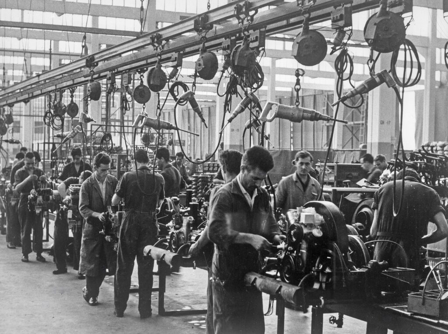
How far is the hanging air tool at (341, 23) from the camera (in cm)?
329.9
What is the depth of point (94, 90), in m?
6.344
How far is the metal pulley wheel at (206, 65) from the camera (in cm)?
433.2
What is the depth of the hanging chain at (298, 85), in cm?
421.9
